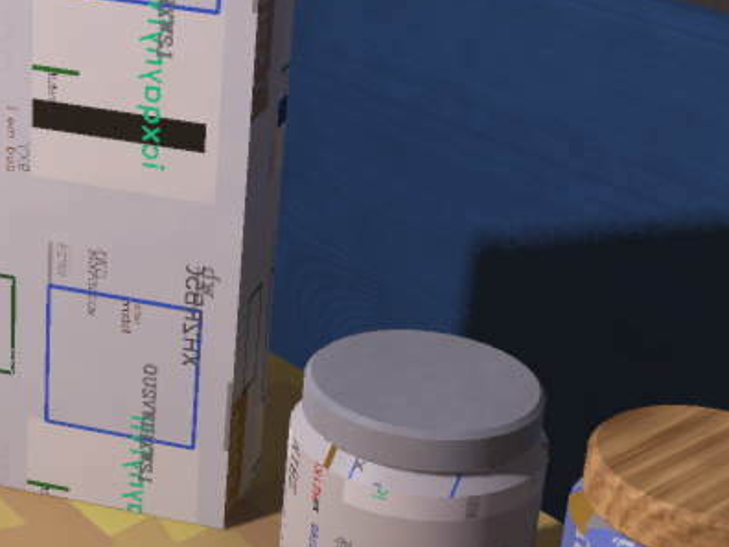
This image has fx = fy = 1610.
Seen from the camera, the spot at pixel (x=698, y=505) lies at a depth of 42 centimetres.
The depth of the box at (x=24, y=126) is 60 centimetres.
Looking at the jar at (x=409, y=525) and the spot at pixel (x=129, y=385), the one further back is the spot at pixel (x=129, y=385).
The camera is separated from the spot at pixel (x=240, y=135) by 58 centimetres.
